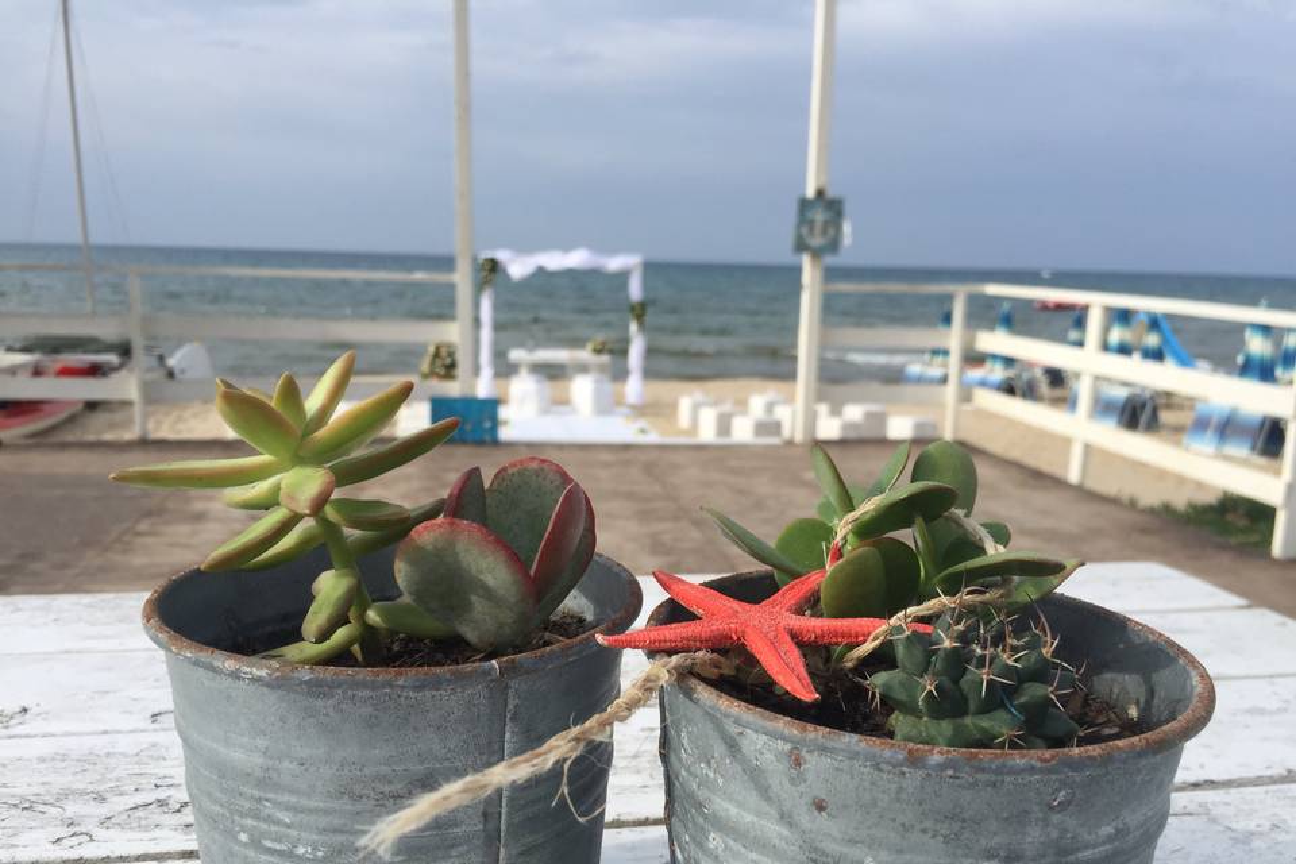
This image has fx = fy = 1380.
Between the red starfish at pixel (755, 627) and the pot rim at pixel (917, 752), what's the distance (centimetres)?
Around 4.6 cm.

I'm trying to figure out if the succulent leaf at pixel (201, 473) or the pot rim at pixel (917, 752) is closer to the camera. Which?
Pretty sure it's the pot rim.

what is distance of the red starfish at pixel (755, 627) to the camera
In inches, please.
The camera is 11.7 in from the red starfish at pixel (755, 627).

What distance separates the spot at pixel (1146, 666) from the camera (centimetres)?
The depth is 33.3 cm.

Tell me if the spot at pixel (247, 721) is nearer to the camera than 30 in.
yes

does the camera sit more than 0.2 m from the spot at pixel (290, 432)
yes

